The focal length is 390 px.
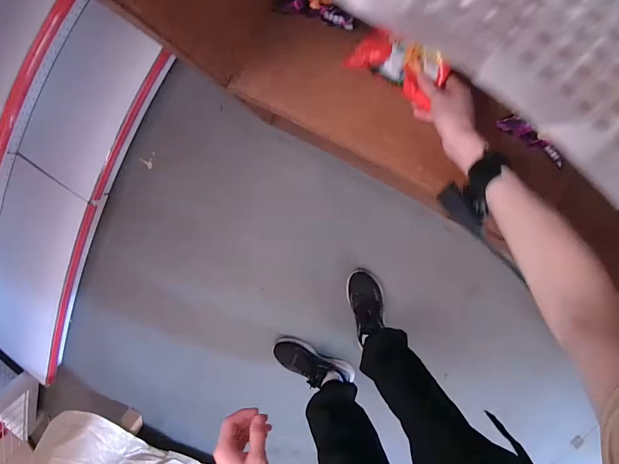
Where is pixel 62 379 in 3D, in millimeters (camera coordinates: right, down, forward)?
(-971, 551, 1191)

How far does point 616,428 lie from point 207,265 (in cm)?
109.0

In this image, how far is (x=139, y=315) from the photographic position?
3.808ft

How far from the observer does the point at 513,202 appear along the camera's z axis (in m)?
0.35

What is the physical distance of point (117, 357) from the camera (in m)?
1.17

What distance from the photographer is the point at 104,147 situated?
924 millimetres

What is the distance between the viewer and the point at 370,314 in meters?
1.09

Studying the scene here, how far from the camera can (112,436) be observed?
3.227 feet

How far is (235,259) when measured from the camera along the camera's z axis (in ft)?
3.69

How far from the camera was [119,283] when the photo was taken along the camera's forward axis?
45.22 inches

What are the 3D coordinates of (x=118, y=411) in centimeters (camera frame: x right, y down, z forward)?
(-70.1, 62.7, 115.4)

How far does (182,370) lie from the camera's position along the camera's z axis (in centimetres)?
114.5

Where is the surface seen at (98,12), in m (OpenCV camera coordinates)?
(-0.638, -0.644, 0.880)
